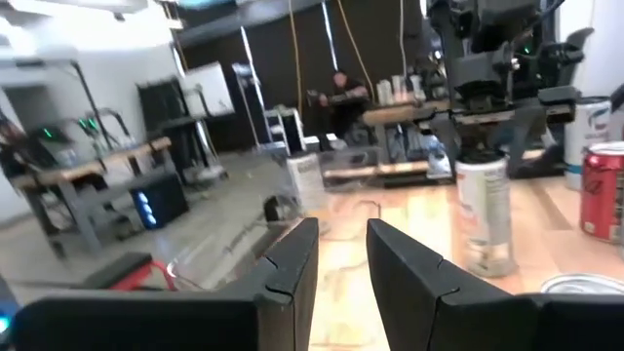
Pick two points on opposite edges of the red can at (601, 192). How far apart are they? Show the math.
True size ≈ 12.7 cm
Endpoints: (600, 238), (604, 142)
Size in the image = sqrt((604 - 600)^2 + (238 - 142)^2) = 96 px
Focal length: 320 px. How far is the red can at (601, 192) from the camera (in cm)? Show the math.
Depth = focal length * true size / size in the image = 320 * 12.7 / 96 = 42.3 cm
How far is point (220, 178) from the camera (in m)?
4.748
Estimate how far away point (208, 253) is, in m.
0.463
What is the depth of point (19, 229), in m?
4.102
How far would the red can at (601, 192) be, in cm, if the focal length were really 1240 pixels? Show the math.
Depth = focal length * true size / size in the image = 1240 * 12.7 / 96 = 164.0 cm
